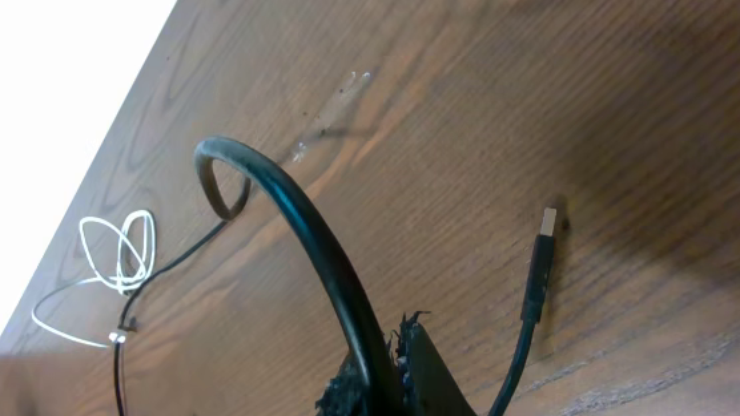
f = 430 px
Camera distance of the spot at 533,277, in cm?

Close to 17.9 cm.

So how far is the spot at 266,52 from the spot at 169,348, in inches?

It's about 10.9 in.

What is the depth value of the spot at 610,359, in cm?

15.9 cm from the camera.

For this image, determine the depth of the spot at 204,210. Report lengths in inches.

I'd say 15.0 in.

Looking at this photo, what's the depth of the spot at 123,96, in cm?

That's 55.8 cm.

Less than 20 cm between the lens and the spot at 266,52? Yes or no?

no

